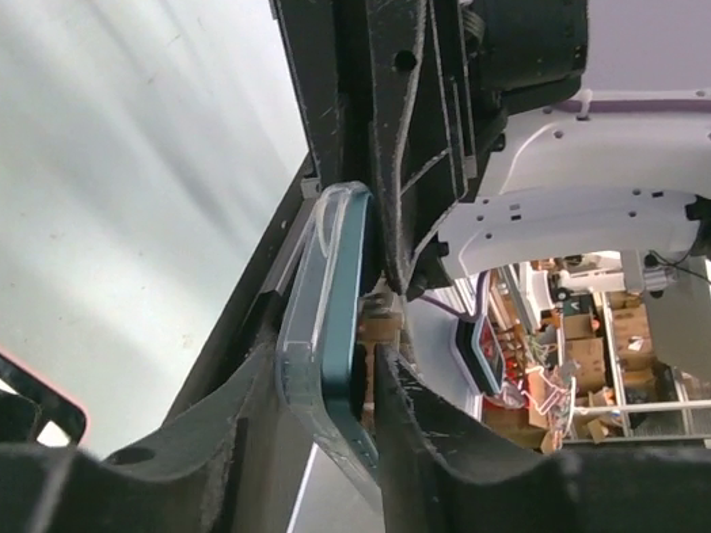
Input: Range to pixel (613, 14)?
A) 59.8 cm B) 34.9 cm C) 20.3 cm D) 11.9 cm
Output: A) 59.8 cm
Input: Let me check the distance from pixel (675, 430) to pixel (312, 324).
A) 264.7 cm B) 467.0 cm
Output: B) 467.0 cm
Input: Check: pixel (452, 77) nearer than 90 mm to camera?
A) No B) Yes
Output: A) No
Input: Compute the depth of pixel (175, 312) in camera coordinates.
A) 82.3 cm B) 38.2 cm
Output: B) 38.2 cm
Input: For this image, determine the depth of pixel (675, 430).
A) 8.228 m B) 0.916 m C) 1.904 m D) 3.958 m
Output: D) 3.958 m
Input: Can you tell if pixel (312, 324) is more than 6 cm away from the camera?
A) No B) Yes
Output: B) Yes
